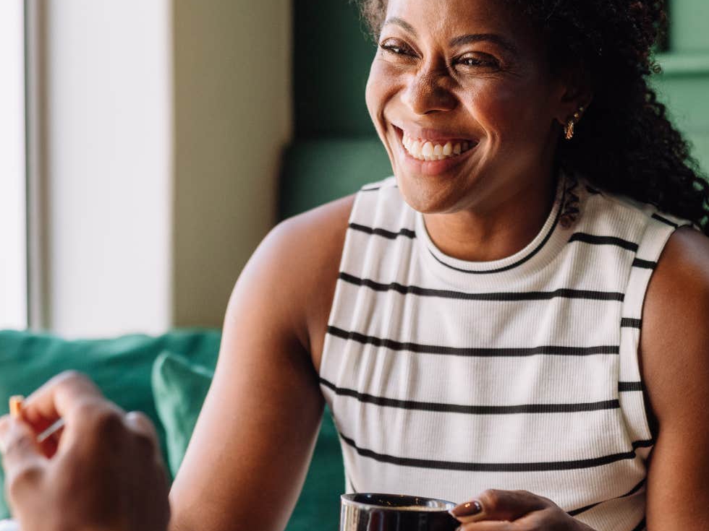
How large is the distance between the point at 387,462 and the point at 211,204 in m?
1.20

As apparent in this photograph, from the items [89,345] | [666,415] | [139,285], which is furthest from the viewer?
[139,285]

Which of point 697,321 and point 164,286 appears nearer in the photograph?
point 697,321

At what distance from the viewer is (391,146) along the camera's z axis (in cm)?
155

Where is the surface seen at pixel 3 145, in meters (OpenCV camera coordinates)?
(-0.71, -0.24, 2.66)

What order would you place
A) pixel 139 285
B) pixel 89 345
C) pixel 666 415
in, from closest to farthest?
1. pixel 666 415
2. pixel 89 345
3. pixel 139 285

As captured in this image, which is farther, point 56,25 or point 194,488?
point 56,25

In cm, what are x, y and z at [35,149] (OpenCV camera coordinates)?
(-64, -23, 264)

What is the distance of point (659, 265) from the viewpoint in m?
1.43

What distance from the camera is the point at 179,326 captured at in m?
2.58

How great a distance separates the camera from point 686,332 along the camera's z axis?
1375 millimetres

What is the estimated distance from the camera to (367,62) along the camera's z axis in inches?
105

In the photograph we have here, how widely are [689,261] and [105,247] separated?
143cm

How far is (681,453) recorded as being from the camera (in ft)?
4.44

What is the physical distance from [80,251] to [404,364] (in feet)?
4.25

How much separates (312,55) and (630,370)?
1.50 metres

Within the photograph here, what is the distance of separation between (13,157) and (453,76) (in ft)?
4.62

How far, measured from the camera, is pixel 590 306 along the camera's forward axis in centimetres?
145

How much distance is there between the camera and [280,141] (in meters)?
2.73

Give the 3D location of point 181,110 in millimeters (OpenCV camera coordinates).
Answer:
(-329, -295, 2522)

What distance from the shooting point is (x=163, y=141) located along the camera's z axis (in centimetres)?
251

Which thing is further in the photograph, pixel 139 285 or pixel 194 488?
pixel 139 285

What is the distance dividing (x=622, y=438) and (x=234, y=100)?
56.0 inches
